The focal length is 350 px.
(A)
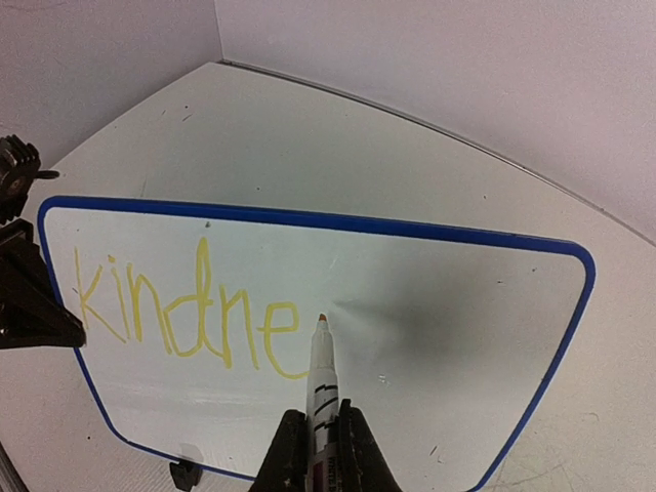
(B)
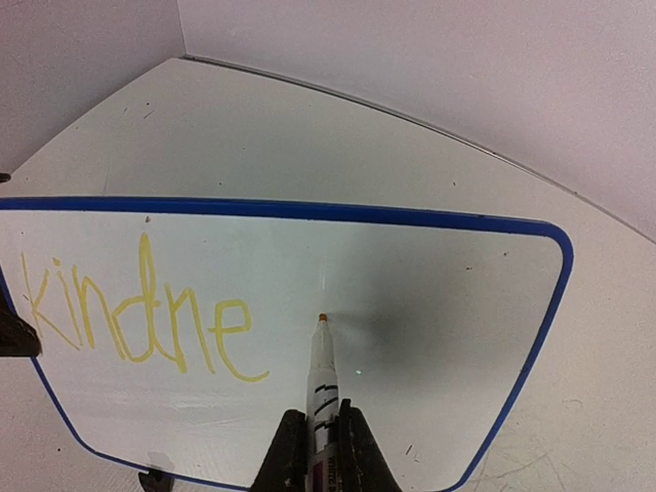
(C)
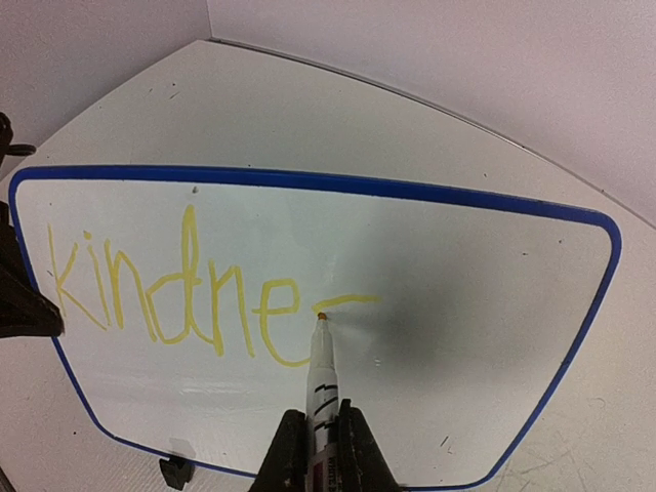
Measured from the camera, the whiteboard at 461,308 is 0.13 m away.
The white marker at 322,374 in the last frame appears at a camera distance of 0.10 m.
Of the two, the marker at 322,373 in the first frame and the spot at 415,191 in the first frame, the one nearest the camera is the marker at 322,373 in the first frame.
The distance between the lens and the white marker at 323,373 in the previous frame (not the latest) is 0.11 m.
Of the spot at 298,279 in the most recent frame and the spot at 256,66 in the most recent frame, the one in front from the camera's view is the spot at 298,279 in the most recent frame.
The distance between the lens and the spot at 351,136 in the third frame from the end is 0.50 m.
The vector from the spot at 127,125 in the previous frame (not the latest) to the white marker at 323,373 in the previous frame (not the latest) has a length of 0.56 m.
